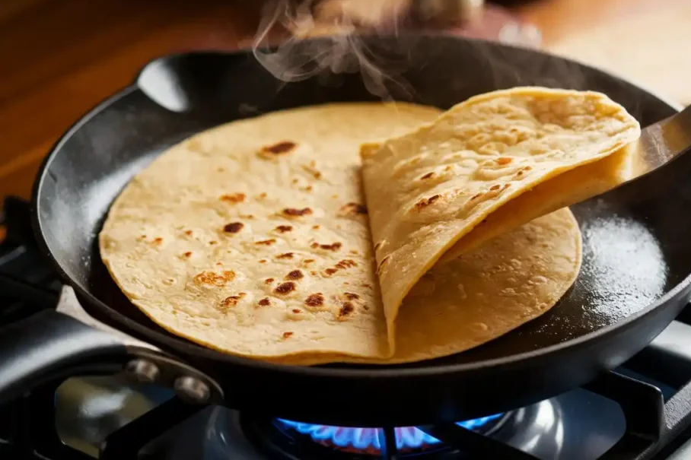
Looking at the folded tortilla @ column 313, row 243 and the surface at column 183, row 353, the one further back is the folded tortilla @ column 313, row 243.
The skillet rim @ column 380, row 370 is at a depth of 479 millimeters.
The surface at column 303, row 387 has a depth from the camera of 474 millimeters.
The camera sees the surface at column 355, row 71 at a depth of 749 millimeters.
As far as I can tell, the surface at column 621, row 251 is 616 millimeters from the camera.
